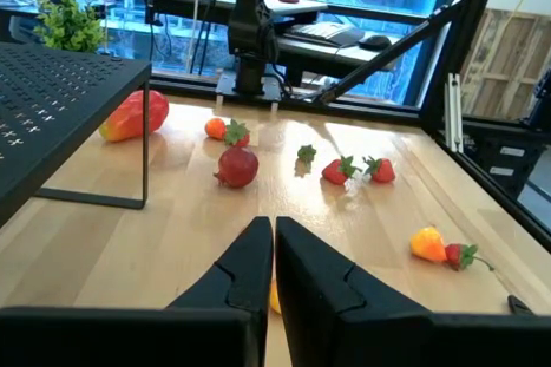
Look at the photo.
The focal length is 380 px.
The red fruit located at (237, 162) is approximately 4.6 cm in width.
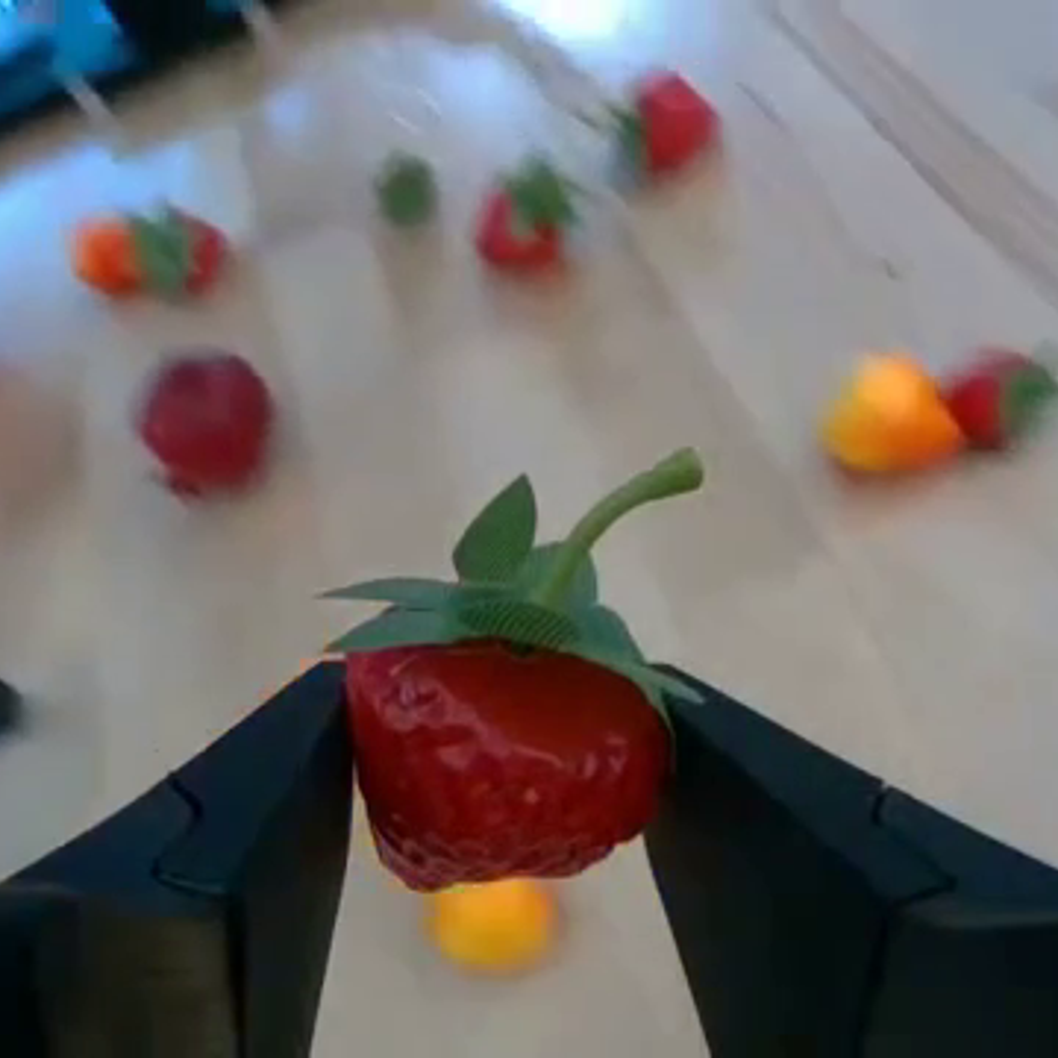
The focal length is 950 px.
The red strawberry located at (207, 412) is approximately 4.6 cm in width.
